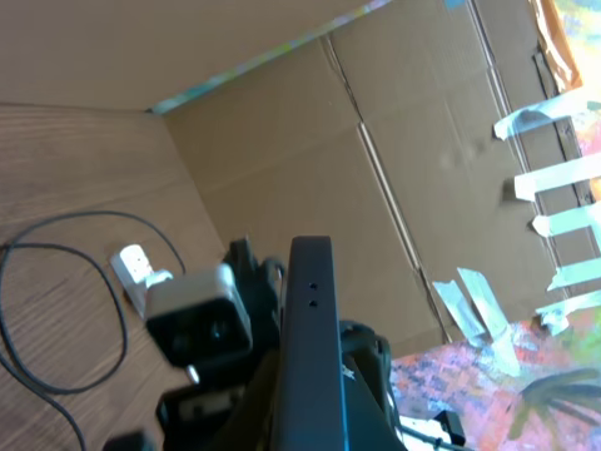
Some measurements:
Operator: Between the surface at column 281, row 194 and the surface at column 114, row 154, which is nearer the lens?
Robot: The surface at column 114, row 154 is in front.
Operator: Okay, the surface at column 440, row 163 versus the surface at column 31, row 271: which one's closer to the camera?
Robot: Looks like the surface at column 31, row 271.
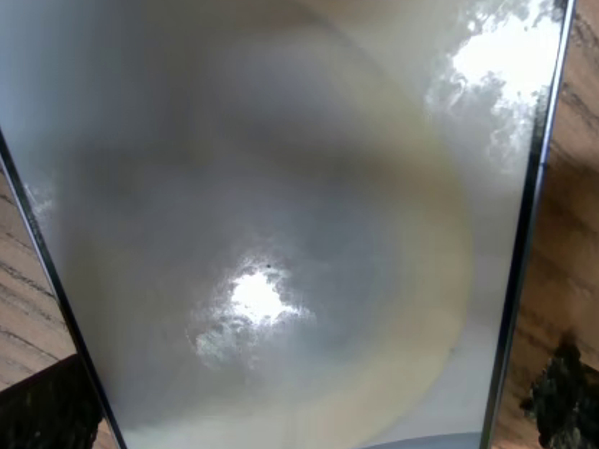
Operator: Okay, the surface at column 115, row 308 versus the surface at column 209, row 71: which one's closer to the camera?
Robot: Looks like the surface at column 209, row 71.
